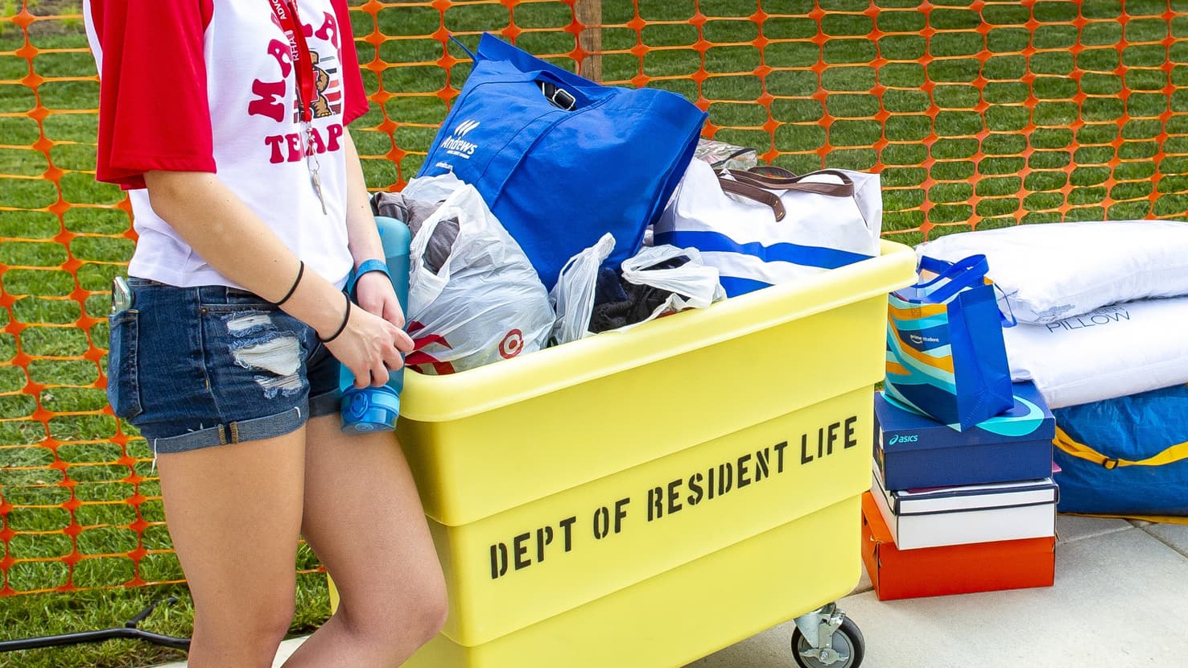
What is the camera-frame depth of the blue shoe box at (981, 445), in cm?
341.0
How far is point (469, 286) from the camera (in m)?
2.363
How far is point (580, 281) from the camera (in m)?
2.449
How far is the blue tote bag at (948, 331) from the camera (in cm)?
339.1
